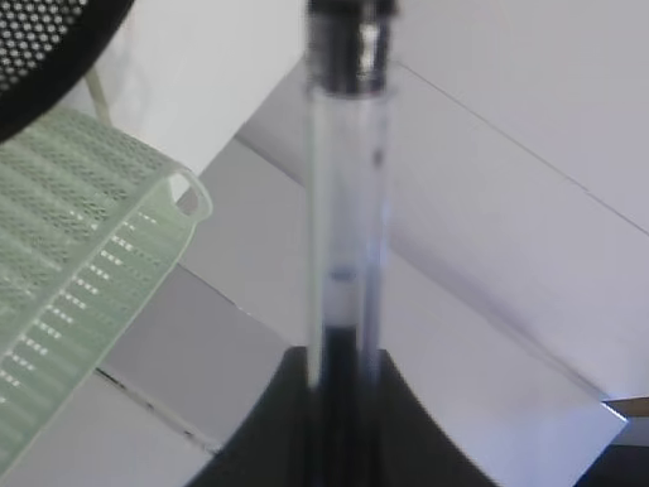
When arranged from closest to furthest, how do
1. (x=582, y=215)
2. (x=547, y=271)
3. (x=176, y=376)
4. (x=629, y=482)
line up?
(x=582, y=215), (x=547, y=271), (x=176, y=376), (x=629, y=482)

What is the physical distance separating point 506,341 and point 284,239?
0.70m

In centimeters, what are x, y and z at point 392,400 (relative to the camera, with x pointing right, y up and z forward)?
(1.0, -2.4, 9.7)

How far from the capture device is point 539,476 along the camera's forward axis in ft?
5.78

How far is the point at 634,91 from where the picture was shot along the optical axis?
35.55 inches

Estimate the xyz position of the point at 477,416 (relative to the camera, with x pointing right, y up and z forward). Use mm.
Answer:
(434, -490, 1772)

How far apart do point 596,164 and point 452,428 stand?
3.181ft

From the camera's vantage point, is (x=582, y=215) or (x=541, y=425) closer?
(x=582, y=215)

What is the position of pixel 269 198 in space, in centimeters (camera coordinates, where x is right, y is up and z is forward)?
(-15.9, 13.0, 178.8)

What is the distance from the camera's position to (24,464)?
147.2cm

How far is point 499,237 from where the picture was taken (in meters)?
1.44

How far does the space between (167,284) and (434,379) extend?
80.2cm

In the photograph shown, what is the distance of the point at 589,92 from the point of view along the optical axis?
95.3cm

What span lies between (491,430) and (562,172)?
3.008ft

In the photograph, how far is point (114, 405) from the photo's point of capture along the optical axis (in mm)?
1497

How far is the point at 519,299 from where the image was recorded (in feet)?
5.34

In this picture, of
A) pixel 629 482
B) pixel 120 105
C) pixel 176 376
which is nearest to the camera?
pixel 120 105

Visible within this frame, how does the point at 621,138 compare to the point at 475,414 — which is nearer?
the point at 621,138

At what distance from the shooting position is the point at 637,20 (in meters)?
0.81

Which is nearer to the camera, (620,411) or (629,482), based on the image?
(620,411)

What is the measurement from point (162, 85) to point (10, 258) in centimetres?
24.0

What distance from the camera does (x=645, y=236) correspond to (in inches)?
45.08

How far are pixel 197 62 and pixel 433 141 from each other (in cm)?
87.6
